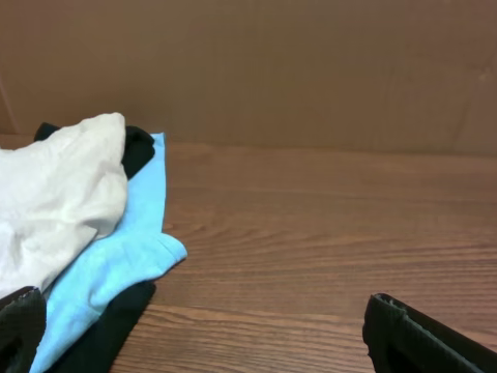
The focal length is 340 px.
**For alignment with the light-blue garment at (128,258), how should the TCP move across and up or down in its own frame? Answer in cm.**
7.5 centimeters left, then 13.2 centimeters down.

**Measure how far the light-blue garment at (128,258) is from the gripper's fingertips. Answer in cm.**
24.3 centimeters.

